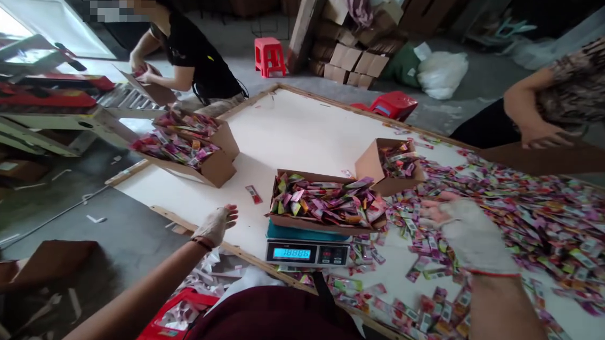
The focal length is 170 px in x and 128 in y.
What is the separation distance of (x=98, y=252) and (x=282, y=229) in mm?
1661

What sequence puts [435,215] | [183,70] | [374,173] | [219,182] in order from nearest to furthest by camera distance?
[435,215], [374,173], [219,182], [183,70]

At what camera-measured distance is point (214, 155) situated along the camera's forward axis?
1.859ft

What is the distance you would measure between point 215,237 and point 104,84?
157.3 centimetres

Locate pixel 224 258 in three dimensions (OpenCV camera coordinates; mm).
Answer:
(-531, 806, 1066)

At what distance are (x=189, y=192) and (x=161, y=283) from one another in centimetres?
49.0

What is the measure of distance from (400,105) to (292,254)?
165.4cm

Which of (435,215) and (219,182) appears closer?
(435,215)

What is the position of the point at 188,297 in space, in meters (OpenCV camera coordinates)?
(-0.679, 1.006, 0.898)

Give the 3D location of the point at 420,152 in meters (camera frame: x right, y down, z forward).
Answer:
(0.670, -0.125, 0.981)

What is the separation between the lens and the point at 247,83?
7.157 ft

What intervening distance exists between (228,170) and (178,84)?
69.1cm

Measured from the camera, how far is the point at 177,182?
67.4cm

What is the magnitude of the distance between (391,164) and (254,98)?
3.156 feet

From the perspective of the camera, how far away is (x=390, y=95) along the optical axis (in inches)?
60.65

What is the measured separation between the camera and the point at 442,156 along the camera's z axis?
0.979m

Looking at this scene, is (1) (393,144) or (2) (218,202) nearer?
(2) (218,202)

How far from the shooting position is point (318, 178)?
0.398 metres

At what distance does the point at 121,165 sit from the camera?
1.498 meters

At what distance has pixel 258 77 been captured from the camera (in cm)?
237.8

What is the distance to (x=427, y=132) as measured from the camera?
3.531ft

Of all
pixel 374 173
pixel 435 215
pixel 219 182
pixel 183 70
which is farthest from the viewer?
pixel 183 70
